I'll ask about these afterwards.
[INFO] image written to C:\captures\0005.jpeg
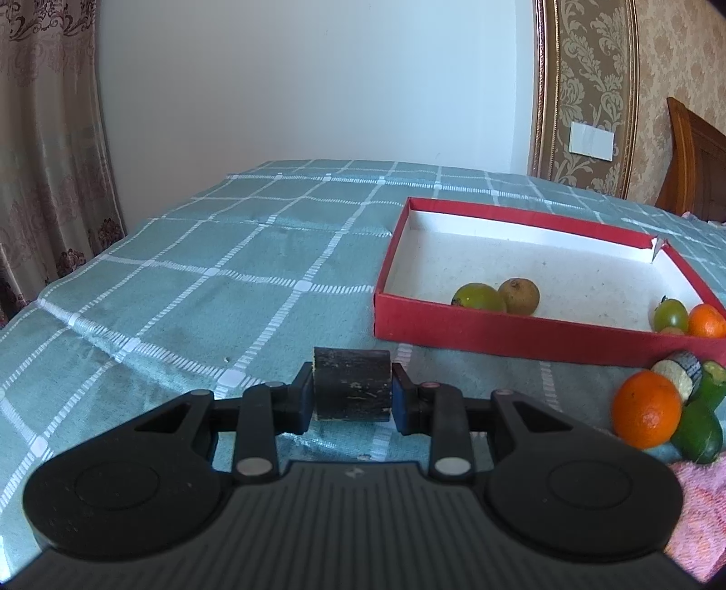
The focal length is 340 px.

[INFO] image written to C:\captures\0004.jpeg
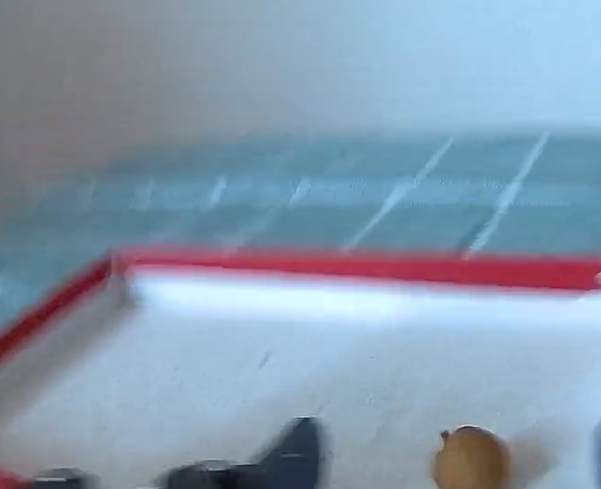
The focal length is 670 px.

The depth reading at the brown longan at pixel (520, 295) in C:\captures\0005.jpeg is 8.1 inches.
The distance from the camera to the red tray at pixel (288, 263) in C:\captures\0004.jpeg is 14.8 inches.
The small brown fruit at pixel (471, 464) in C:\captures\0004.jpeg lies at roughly 8.4 inches from the camera.
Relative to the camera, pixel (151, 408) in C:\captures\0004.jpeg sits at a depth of 12.3 inches.
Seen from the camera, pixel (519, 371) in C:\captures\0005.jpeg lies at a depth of 7.0 inches.
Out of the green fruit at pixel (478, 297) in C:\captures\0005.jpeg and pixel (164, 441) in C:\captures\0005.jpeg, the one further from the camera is the green fruit at pixel (478, 297) in C:\captures\0005.jpeg.
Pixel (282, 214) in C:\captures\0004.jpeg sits 20.8 inches from the camera.
